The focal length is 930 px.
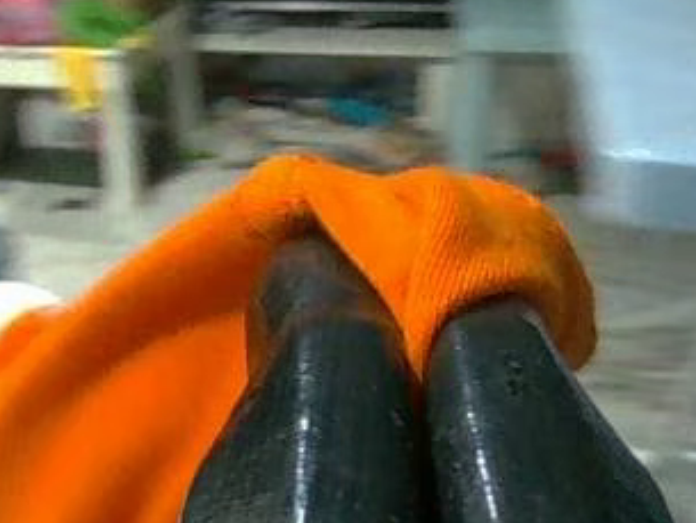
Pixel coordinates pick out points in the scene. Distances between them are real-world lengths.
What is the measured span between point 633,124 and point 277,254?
567 millimetres

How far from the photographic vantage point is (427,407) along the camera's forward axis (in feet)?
0.23

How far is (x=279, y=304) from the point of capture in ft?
0.26

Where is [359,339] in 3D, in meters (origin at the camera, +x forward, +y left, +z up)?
(0.070, -0.001, -0.006)

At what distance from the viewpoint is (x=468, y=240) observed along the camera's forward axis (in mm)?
79

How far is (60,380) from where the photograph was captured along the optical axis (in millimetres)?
116

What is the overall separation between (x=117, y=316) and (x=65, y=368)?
1.1 cm

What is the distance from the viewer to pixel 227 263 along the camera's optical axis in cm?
10.6

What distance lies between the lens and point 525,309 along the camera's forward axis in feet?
0.25

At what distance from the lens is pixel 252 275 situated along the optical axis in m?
0.10

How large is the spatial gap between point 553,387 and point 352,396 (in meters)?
0.01

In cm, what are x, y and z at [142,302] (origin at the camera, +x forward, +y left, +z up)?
(11.1, 2.5, -0.5)

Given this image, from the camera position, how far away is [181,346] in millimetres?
112

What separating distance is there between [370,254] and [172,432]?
0.04 m
